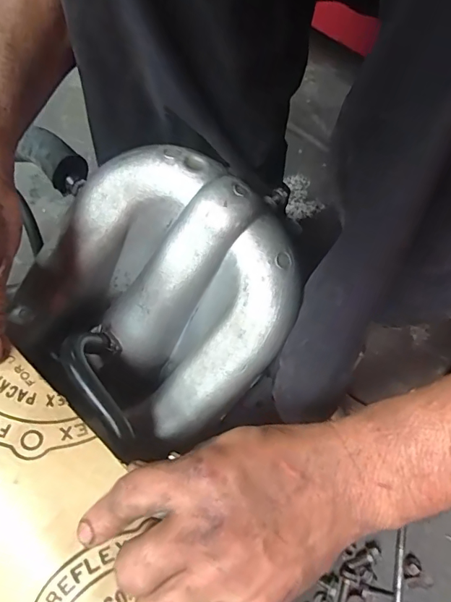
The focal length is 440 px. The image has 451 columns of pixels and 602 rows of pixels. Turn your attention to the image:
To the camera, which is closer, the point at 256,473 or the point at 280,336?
the point at 256,473

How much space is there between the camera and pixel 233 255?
328 mm

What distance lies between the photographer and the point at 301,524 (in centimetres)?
20.2

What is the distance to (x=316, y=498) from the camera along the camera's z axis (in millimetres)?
208

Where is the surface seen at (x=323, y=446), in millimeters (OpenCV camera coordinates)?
(50, 75, 219)

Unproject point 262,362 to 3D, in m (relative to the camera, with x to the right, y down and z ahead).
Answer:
(0.028, 0.047, 0.322)

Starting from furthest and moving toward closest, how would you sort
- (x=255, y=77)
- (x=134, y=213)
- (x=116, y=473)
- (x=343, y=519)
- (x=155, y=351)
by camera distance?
1. (x=155, y=351)
2. (x=134, y=213)
3. (x=255, y=77)
4. (x=116, y=473)
5. (x=343, y=519)

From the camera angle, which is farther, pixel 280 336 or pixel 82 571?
pixel 280 336

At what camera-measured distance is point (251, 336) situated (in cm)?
31.8

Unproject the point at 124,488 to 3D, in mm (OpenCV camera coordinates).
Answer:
(-50, 94, 212)

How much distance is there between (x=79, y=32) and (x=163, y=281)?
0.168 metres

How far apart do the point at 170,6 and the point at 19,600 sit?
0.329 metres

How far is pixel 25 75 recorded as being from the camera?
0.279 metres

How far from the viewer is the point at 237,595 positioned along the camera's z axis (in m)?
0.189

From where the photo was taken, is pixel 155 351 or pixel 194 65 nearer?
pixel 194 65

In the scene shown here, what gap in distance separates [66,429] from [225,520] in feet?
0.400

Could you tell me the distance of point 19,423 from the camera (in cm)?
25.1

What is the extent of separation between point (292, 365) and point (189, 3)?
0.732ft

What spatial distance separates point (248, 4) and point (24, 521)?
0.994 feet

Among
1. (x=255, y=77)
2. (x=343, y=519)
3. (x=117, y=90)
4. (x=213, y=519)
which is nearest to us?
(x=213, y=519)

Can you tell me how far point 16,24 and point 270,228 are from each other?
0.200 m

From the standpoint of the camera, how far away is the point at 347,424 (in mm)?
226

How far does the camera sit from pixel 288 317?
1.054 ft
